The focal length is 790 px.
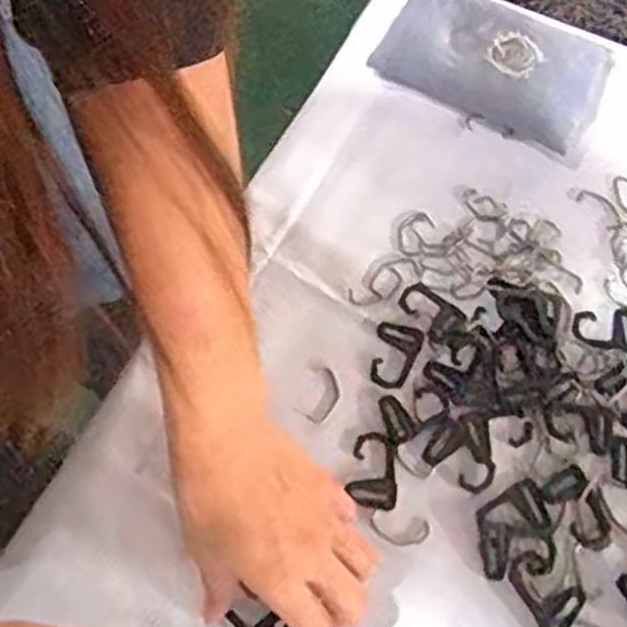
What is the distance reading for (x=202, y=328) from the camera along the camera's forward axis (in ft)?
1.187

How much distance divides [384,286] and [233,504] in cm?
19.5

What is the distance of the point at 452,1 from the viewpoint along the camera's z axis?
1.913ft

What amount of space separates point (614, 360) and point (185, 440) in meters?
0.285

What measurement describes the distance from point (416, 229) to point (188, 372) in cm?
23.4

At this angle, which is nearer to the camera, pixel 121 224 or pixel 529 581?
pixel 121 224

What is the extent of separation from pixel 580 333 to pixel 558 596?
156mm

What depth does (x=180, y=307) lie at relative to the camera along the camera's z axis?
0.353 m

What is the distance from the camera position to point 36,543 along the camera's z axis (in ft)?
1.537

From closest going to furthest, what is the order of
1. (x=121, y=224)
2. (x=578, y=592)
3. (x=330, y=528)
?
(x=121, y=224) < (x=330, y=528) < (x=578, y=592)

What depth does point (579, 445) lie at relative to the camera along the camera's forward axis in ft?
1.613

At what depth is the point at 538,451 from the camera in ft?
1.612

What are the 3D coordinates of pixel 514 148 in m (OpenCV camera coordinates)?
(0.150, -0.123, 0.572)

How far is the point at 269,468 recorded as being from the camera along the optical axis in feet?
1.306

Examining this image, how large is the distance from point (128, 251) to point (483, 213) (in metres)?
0.287

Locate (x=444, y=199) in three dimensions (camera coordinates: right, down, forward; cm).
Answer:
(9.4, -8.2, 55.5)

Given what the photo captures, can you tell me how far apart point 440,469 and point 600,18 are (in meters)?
0.505

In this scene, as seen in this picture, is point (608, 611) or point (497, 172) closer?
point (608, 611)

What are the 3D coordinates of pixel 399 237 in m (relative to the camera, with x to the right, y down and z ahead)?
(0.060, -0.054, 0.543)

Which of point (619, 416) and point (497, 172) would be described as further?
point (497, 172)

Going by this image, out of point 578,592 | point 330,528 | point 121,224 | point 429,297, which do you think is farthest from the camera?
point 429,297

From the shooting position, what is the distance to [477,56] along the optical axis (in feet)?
1.881

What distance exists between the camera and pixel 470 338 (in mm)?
516
